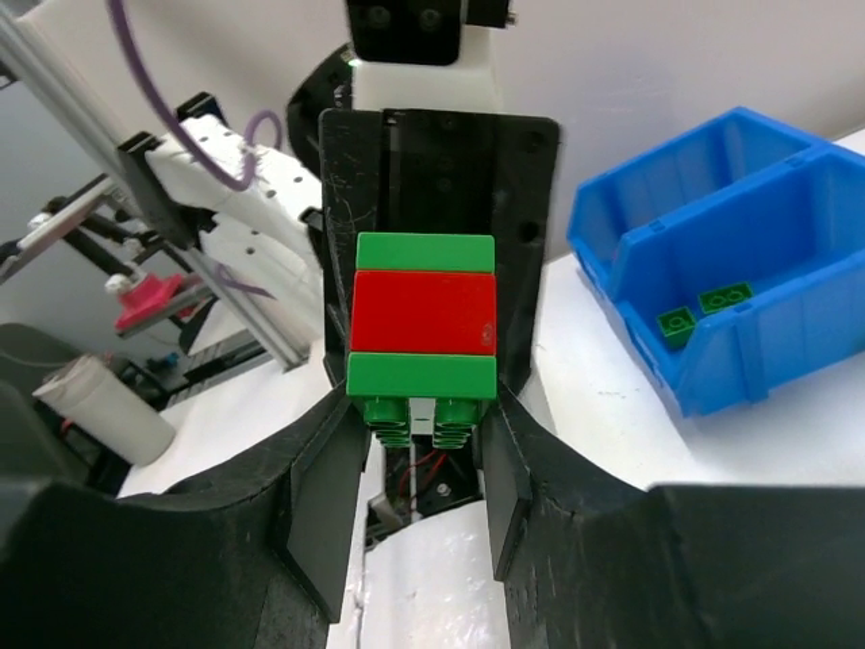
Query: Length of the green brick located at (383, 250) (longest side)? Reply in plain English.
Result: The longest measurement of the green brick located at (383, 250) is around 1.2 inches.
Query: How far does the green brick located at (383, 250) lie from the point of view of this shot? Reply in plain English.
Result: In camera coordinates, the green brick located at (383, 250) has a depth of 4.7 inches.
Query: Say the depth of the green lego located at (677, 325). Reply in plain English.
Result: Seen from the camera, the green lego located at (677, 325) lies at a depth of 21.0 inches.
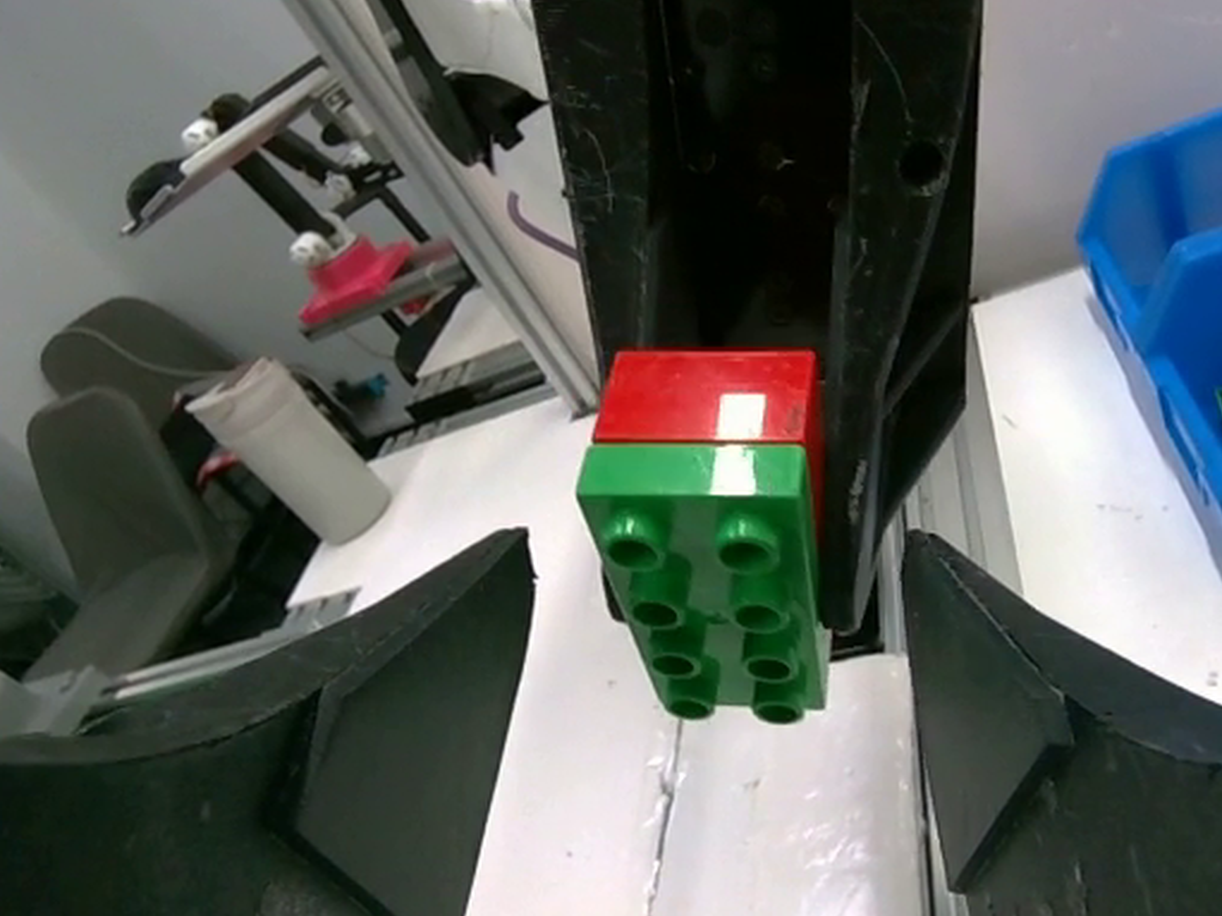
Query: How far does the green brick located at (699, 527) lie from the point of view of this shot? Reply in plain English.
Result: In camera coordinates, the green brick located at (699, 527) has a depth of 5.2 inches.
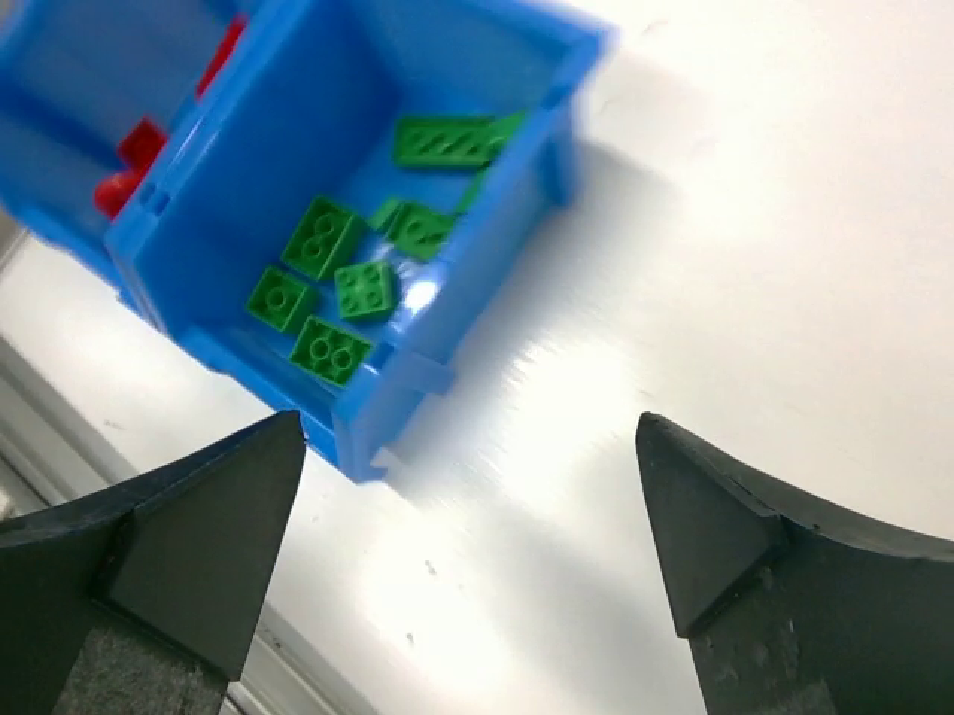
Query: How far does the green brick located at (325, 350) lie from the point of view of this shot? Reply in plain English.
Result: In camera coordinates, the green brick located at (325, 350) has a depth of 14.1 inches.
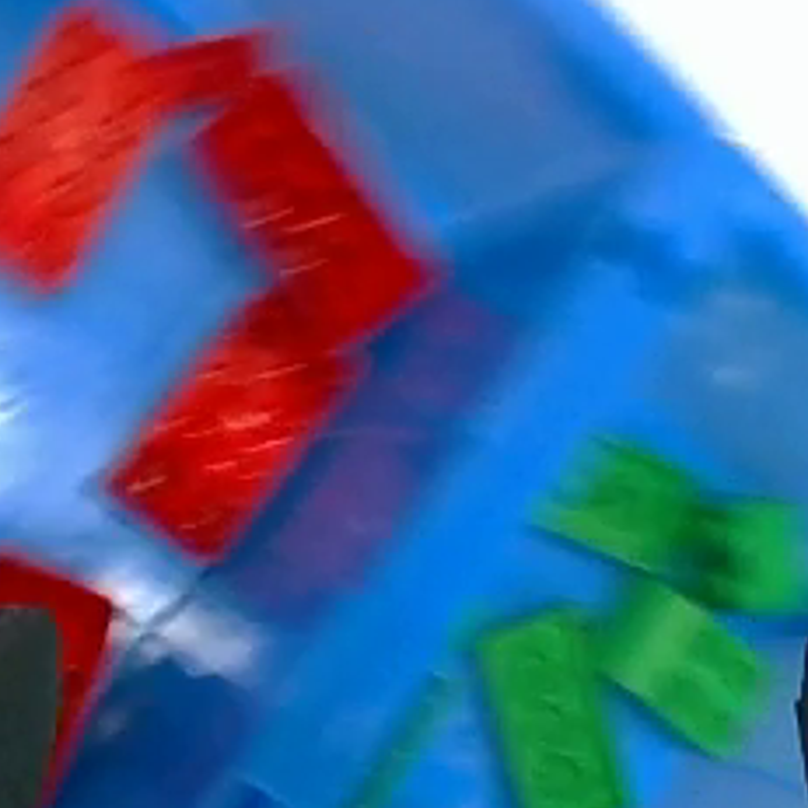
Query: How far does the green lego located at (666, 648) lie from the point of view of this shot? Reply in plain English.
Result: In camera coordinates, the green lego located at (666, 648) has a depth of 15.3 inches.
